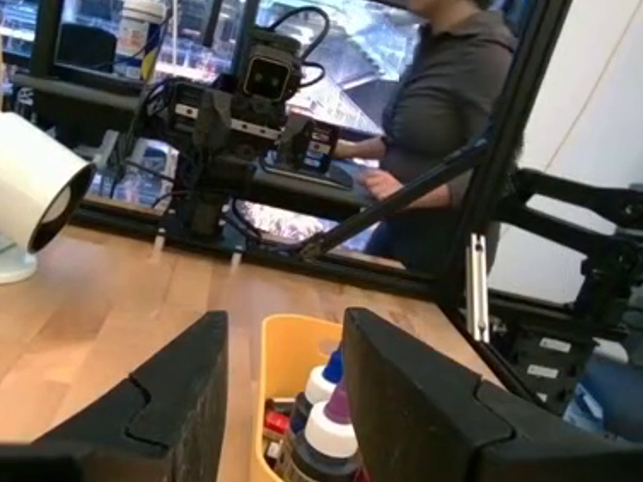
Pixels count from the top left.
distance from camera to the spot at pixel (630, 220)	0.84 meters
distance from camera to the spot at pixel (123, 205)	0.83 meters
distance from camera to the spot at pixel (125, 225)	0.74 meters
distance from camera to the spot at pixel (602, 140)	2.95 meters
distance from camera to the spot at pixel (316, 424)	0.27 meters
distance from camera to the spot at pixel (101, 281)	0.58 meters
